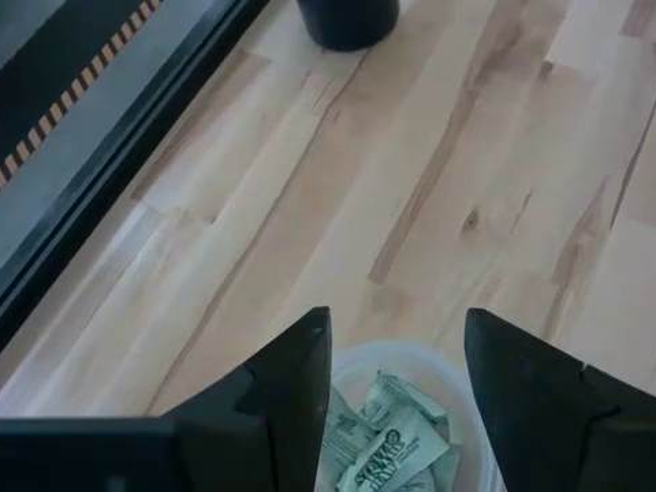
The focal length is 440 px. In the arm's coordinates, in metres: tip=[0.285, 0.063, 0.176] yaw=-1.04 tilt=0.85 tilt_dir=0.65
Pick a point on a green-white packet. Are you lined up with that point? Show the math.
Green-white packet: pixel (407, 446)
Going straight down, the gripper lands at: (416, 411)
Offset right in the image ≈ -0.005 m
Offset up in the image ≈ -0.017 m
Image right, in the arm's axes = (cos(yaw), sin(yaw)) = (cos(-1.04), sin(-1.04)) = (0.506, -0.862)
Image up, in the arm's axes = (-sin(yaw), cos(yaw)) = (0.862, 0.506)
Move = offset right × image right + offset up × image up = -0.005 × (0.506, -0.862) + (-0.017) × (0.862, 0.506) = (-0.017, -0.004) m
New position = tip + move = (0.285, 0.063) + (-0.017, -0.004) = (0.268, 0.059) m
Length of the move = √((-0.017)² + (-0.004)²) = 0.017 m
Lined up (within 0.02 m)? 0.017 < 0.02, so yes
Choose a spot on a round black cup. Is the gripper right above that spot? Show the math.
Round black cup: pixel (347, 22)
Going straight down, the gripper lands at: (416, 411)
Offset right in the image ≈ -0.036 m
Offset up in the image ≈ 0.304 m
Image right, in the arm's axes = (cos(yaw), sin(yaw)) = (cos(-1.04), sin(-1.04)) = (0.506, -0.862)
Image up, in the arm's axes = (-sin(yaw), cos(yaw)) = (0.862, 0.506)
Move = offset right × image right + offset up × image up = -0.036 × (0.506, -0.862) + 0.304 × (0.862, 0.506) = (0.244, 0.185) m
New position = tip + move = (0.285, 0.063) + (0.244, 0.185) = (0.529, 0.248) m
Length of the move = √(0.244² + 0.185²) = 0.306 m
Lined up (within 0.02 m)? 0.306 ≥ 0.02, so no
